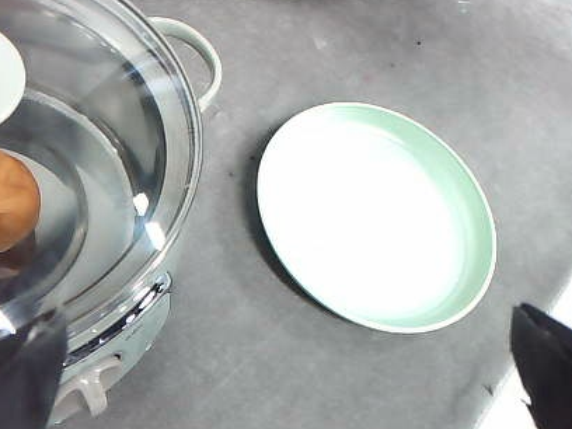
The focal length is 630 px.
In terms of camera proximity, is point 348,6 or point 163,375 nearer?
point 163,375

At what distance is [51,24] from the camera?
1.233 ft

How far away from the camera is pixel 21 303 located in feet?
1.248

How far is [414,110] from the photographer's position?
60.3 cm

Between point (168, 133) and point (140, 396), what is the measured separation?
0.167m

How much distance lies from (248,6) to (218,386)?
361mm

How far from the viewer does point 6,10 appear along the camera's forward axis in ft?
1.201

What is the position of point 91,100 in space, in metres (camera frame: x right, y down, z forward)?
(-0.127, -0.075, 0.414)

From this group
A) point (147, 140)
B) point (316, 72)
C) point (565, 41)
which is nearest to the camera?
point (147, 140)

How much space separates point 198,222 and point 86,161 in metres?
0.093

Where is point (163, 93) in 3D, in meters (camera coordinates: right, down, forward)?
(-0.069, -0.069, 0.357)

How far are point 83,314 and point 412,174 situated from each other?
35.4cm

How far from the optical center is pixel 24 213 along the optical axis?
339mm

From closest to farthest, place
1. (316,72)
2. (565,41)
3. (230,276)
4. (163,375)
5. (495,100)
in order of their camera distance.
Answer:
(163,375) < (230,276) < (316,72) < (495,100) < (565,41)

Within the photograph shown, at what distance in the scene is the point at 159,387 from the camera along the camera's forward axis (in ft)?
1.343

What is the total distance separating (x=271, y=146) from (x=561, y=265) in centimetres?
27.8

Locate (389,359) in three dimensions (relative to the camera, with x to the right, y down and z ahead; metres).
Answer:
(0.074, 0.104, 0.466)

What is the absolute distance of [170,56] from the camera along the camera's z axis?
361 millimetres

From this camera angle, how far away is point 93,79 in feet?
1.310

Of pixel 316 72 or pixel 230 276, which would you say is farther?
pixel 316 72

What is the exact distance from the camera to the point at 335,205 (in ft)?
1.699

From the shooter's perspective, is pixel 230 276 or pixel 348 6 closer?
pixel 230 276

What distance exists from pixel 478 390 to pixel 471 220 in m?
0.148
